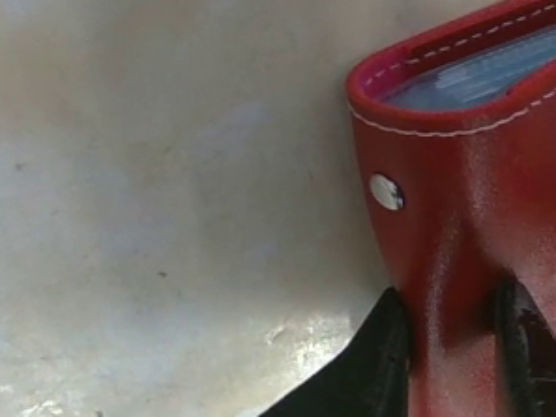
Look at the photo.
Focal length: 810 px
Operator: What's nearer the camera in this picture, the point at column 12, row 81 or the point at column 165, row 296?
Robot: the point at column 12, row 81
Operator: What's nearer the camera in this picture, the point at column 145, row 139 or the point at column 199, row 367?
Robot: the point at column 145, row 139
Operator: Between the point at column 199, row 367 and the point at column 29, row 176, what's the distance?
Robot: 45 mm
